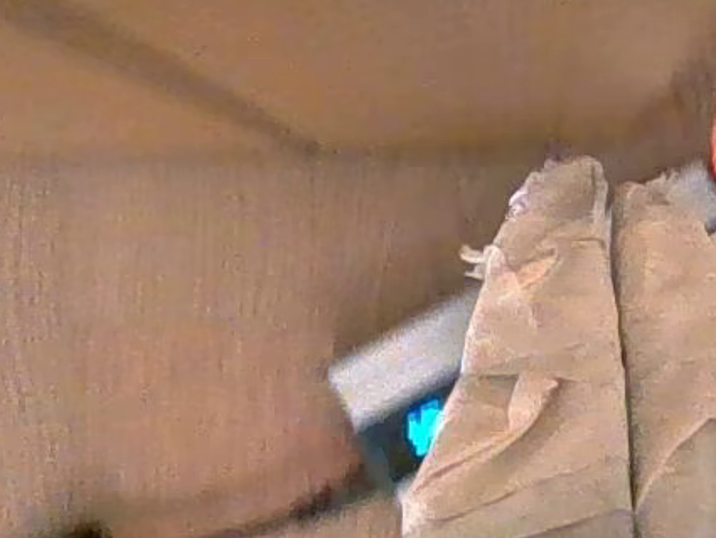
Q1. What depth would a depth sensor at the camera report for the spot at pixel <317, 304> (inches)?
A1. Around 23.8 inches.

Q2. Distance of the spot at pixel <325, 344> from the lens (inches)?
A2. Around 23.8 inches.

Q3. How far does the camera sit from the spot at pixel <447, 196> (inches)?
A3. Around 23.3 inches.

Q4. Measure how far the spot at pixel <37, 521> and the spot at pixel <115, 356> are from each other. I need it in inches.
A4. Around 4.0 inches.

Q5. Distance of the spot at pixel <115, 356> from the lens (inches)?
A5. Around 24.4 inches.

